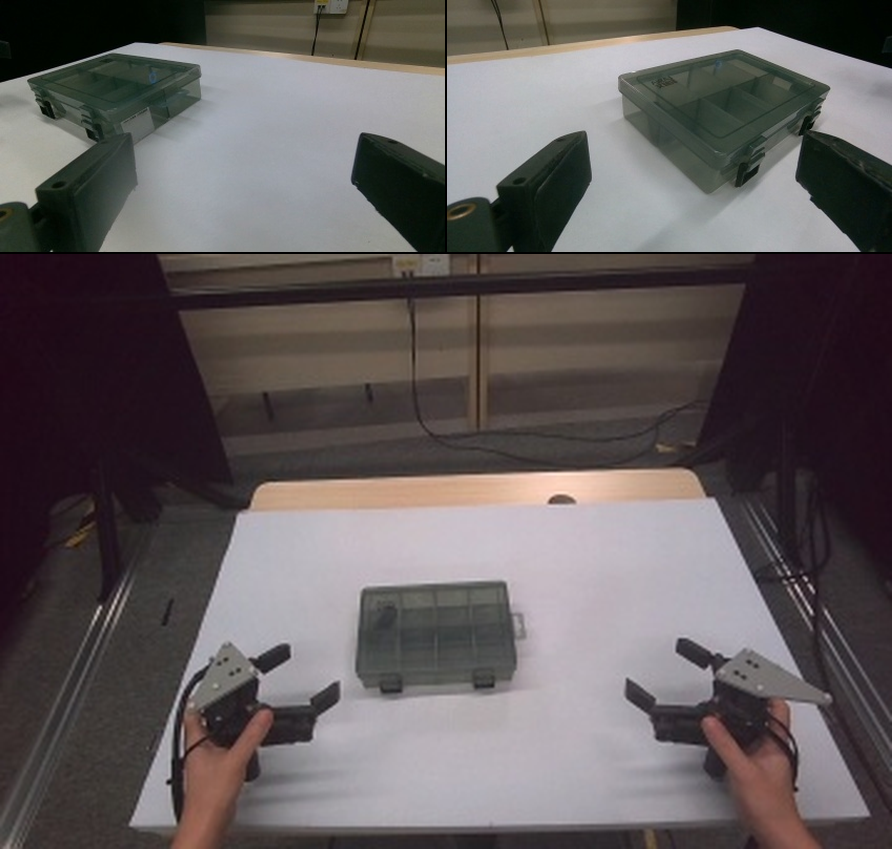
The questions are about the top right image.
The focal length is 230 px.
Question: Could you tell me the width of the compartment box at x=719, y=110? A rough figure will do.
Answer: 0.19 m

Question: I want to know how far the compartment box at x=719, y=110 is from the camera. A rough figure will do.
Answer: 0.20 m

